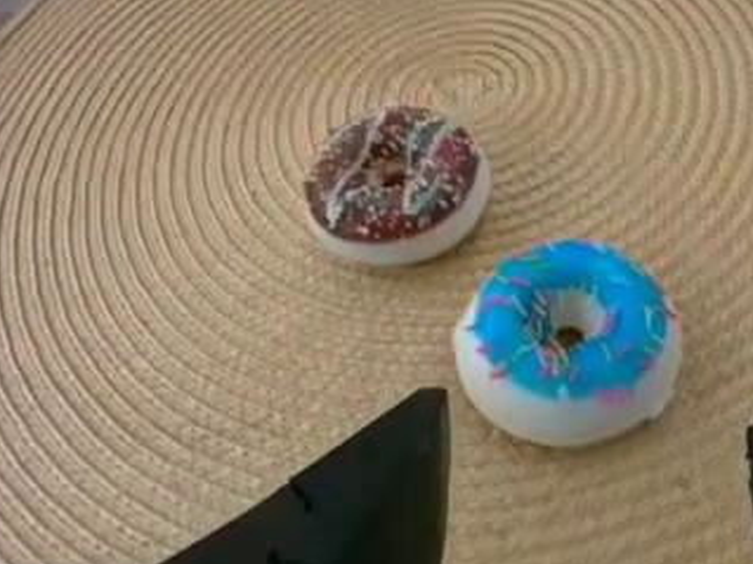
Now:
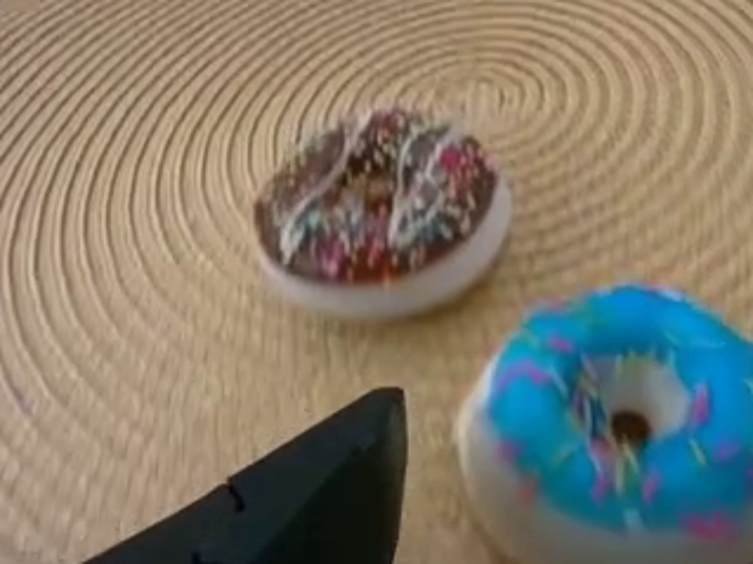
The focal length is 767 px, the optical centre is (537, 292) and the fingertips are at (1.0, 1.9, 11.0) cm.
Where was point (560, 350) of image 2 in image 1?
[521, 285]
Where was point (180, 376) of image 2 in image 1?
[259, 307]
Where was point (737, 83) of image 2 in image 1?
[670, 71]
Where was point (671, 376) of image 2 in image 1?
[595, 302]
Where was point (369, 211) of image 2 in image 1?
[387, 187]
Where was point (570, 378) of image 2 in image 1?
[527, 304]
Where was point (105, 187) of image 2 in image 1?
[182, 165]
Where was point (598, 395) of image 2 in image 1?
[547, 315]
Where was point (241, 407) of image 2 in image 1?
[305, 328]
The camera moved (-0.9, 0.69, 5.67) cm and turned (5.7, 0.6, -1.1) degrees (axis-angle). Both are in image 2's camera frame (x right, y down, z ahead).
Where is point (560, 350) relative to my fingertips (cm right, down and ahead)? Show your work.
Match in image 1: (521, 285)
Lens distortion: small
With the camera's turn undone = (521, 285) rotated by (-5.7, -0.6, 1.1) degrees = (512, 361)
Disparity in x = 512 − 560 = -48 px
Pixels from centre = 512 − 537 = -25 px
Depth = (focal length × move right − pixels from centre × move ahead) / disparity = (767 × (-0.9) − (-25) × 5.67) / (-48) = (-690.3 − (-141.75)) / (-48) = -548.55 / (-48) = 11.4 cm
Right of the camera = (x − centre x) × depth / focal length = (560 − 537) × 11.4 / 767 = 0.3 cm
Down from the camera = (y − centre y) × depth / focal length = (350 − 292) × 11.4 / 767 = 0.9 cm
Offset = (right, down, depth) − fingertips = (0.3, 0.9, 11.4) − (1.0, 1.9, 11.0) = (-0.7, -1.0, 0.4) cm
Between the fingers? maybe
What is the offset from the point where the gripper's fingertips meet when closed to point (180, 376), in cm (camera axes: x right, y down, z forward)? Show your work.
Match in image 1: (259, 307)
Lens distortion: small
With the camera's turn undone = (259, 307) rotated by (-5.7, -0.6, 1.1) degrees = (247, 378)
Disparity in x = 247 − 180 = 67 px
Pixels from centre = 247 − 537 = -290 px
Depth = (focal length × move right − pixels from centre × move ahead) / disparity = (767 × (-0.9) − (-290) × 5.67) / 67 = (-690.3 − (-1644.3)) / 67 = 954 / 67 = 14.2 cm
Right of the camera = (x − centre x) × depth / focal length = (180 − 537) × 14.2 / 767 = -6.6 cm
Down from the camera = (y − centre y) × depth / focal length = (376 − 292) × 14.2 / 767 = 1.6 cm
Offset = (right, down, depth) − fingertips = (-6.6, 1.6, 14.2) − (1.0, 1.9, 11.0) = (-7.6, -0.3, 3.2) cm
Between the fingers? no
